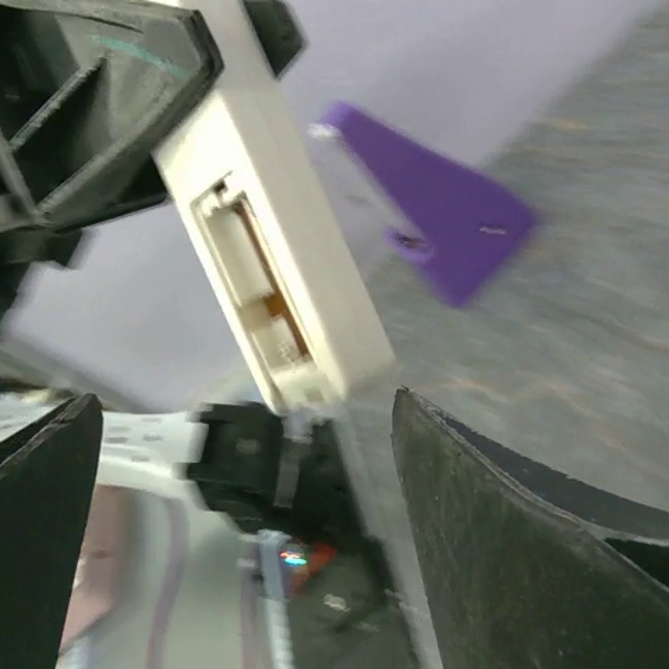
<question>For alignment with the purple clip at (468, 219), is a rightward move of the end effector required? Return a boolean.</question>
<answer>True</answer>
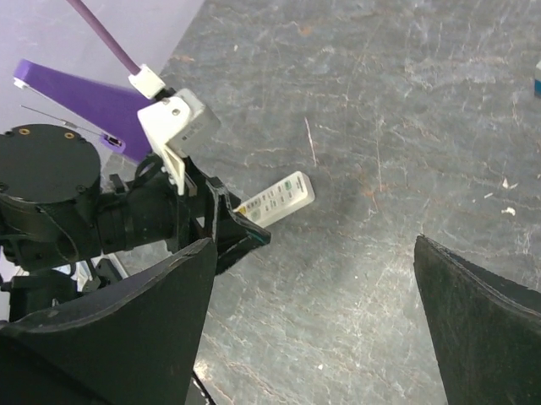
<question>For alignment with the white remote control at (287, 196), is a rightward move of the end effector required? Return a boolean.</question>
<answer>False</answer>
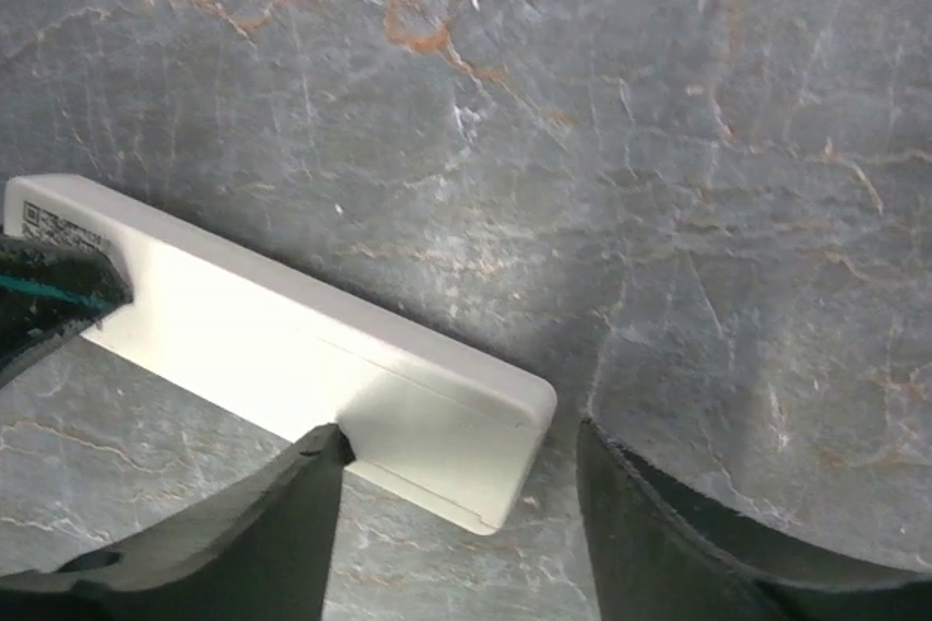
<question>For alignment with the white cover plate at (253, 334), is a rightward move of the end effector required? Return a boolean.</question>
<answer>False</answer>
